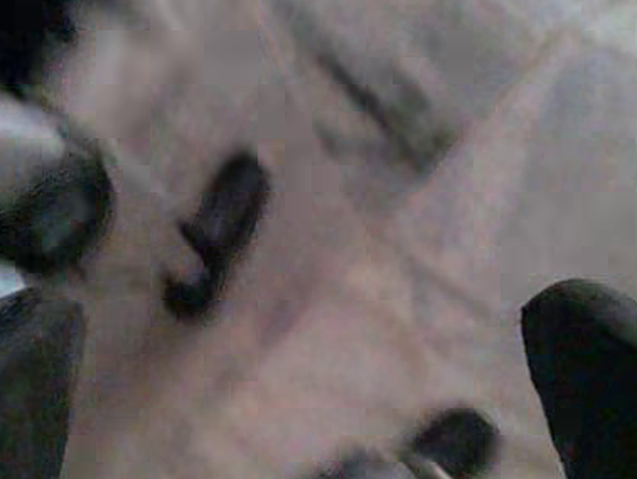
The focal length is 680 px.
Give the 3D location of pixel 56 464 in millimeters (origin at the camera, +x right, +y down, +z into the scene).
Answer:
(-34, 29, 84)

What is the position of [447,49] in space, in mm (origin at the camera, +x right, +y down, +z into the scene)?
(122, -180, 672)

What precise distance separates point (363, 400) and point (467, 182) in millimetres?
229

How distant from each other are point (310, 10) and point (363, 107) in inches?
4.65

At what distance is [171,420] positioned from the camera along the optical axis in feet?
2.341

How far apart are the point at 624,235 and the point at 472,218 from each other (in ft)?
0.420

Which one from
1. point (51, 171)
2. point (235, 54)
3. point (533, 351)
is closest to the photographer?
point (533, 351)

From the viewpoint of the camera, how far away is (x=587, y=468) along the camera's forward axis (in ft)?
0.289

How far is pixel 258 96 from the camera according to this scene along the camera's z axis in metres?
0.719

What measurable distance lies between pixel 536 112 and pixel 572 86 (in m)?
0.036

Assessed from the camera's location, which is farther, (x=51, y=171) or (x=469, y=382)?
(x=469, y=382)

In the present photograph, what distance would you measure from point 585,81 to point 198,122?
38.2 cm

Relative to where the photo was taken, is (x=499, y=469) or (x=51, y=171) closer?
(x=51, y=171)

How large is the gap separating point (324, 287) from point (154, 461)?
0.870 feet

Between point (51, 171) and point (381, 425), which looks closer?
point (51, 171)

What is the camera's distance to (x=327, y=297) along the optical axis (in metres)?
0.680

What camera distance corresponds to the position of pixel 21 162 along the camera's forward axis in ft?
1.116

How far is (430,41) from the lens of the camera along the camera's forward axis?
677 mm

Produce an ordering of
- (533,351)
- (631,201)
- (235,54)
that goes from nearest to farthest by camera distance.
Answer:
(533,351), (631,201), (235,54)

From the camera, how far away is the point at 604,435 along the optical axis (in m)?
0.084

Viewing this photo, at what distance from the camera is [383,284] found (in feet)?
2.191

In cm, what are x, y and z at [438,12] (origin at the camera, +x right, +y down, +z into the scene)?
(11.4, -21.7, 67.7)

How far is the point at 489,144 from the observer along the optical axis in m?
0.655
